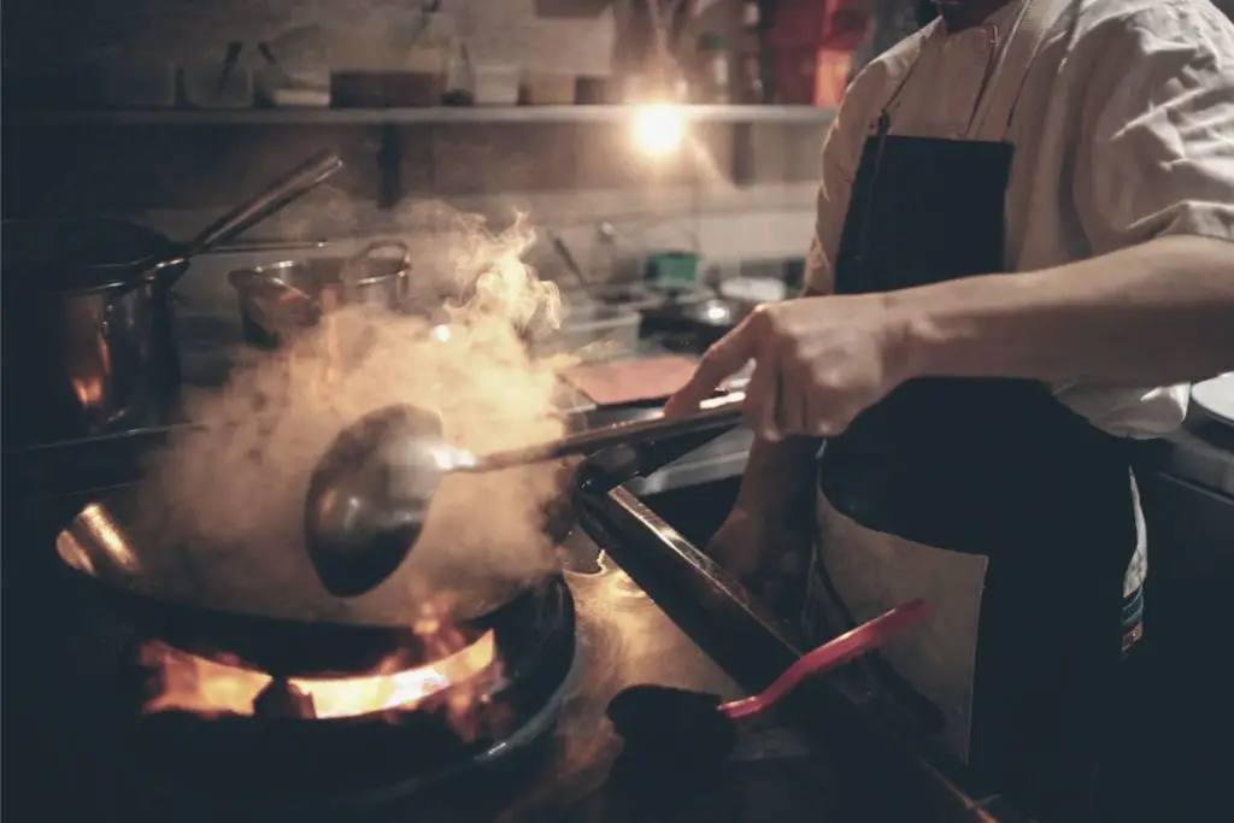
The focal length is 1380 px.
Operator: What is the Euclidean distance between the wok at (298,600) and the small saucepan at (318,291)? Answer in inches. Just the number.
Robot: 28.0
